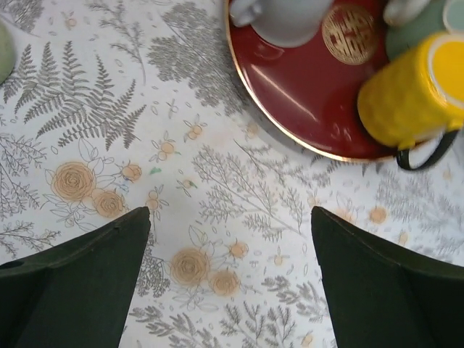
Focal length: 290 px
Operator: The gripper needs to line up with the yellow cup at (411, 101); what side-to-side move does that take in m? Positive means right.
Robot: +0.163
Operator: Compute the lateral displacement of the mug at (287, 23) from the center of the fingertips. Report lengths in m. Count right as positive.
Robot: +0.055
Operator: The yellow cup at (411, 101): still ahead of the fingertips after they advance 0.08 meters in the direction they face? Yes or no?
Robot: Yes
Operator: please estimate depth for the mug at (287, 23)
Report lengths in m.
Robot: 0.278
